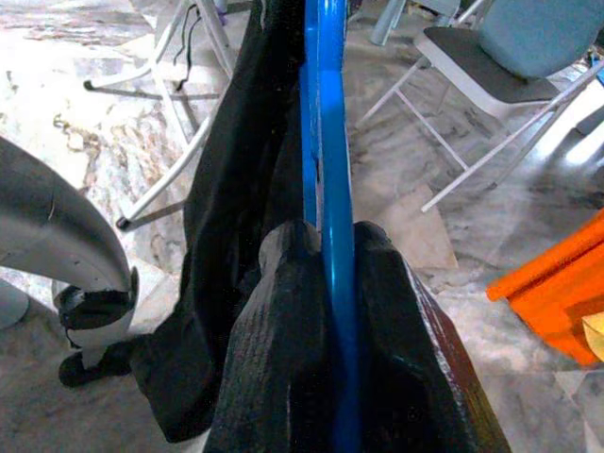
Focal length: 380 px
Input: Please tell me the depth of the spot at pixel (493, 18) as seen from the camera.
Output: 1036 mm.
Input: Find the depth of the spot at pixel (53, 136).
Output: 1034 mm.
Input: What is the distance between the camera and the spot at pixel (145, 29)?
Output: 1420 mm.
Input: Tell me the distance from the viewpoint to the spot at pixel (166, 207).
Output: 987 mm.
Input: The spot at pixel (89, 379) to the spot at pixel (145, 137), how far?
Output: 673 mm.
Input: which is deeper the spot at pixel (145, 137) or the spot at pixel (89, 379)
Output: The spot at pixel (145, 137).
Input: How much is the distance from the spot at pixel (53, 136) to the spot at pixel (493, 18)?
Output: 1240 mm.
